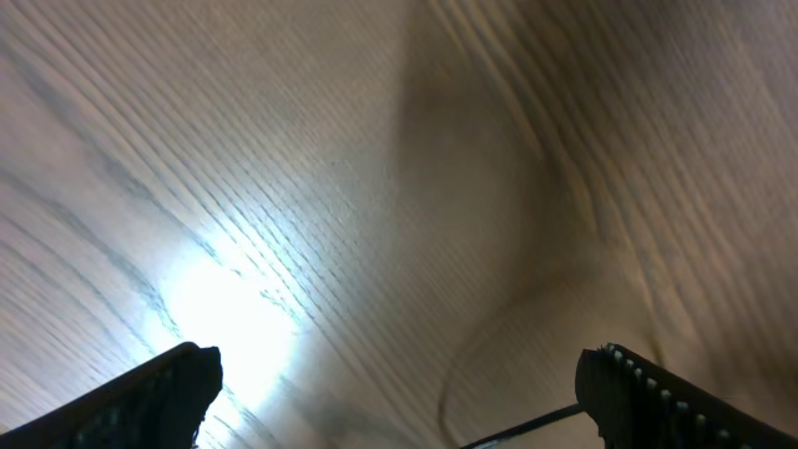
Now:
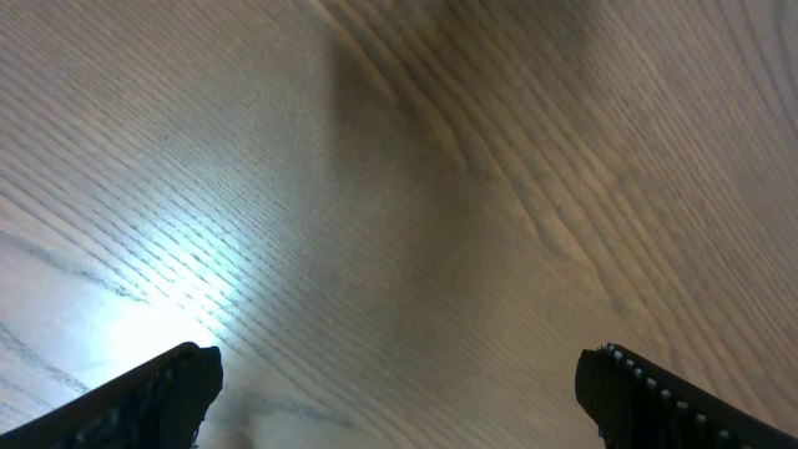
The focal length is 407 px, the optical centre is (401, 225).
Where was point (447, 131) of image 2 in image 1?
[584, 194]
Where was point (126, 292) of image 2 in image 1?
[267, 294]
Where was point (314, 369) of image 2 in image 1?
[414, 397]
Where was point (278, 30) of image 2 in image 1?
[450, 82]
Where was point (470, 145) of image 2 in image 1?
[604, 210]
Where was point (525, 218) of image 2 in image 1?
[643, 289]
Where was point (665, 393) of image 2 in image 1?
on the gripper
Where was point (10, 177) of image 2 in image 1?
[200, 179]
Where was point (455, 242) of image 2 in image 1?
[571, 300]
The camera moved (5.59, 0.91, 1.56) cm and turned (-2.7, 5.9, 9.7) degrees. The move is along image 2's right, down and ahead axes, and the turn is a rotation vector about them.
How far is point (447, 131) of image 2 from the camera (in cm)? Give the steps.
Match in image 1: (584, 194)
Lens distortion: small
Corrected for the turn = (584, 194) rotated by (2.7, -5.9, -9.7) degrees = (528, 150)
Shift in x = 528 - 447 = 81 px
Pixels from centre = 528 - 401 = 127 px
Depth = (focal length * move right - pixels from centre * move ahead) / shift = (407 * 5.59 - 127 * 1.56) / 81 = (2275.13 - 198.12) / 81 = 2077.01 / 81 = 25.6 cm
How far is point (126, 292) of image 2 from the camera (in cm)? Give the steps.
Match in image 1: (267, 294)
Lens distortion: small
Corrected for the turn = (267, 294) rotated by (2.7, -5.9, -9.7) degrees = (233, 303)
Shift in x = 233 - 126 = 107 px
Pixels from centre = 233 - 401 = -168 px
Depth = (focal length * move right - pixels from centre * move ahead) / shift = (407 * 5.59 - (-168) * 1.56) / 107 = (2275.13 - (-262.08)) / 107 = 2537.21 / 107 = 23.7 cm
